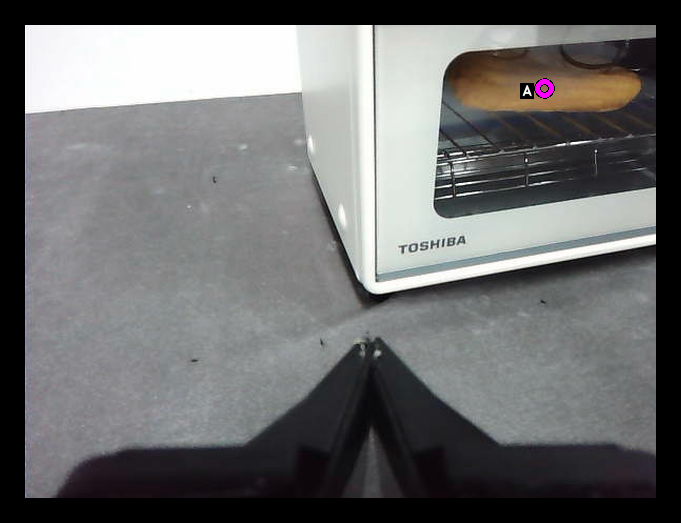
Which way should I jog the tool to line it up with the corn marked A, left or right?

right

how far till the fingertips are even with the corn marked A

254 mm

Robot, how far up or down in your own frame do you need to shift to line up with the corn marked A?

up: 65 mm

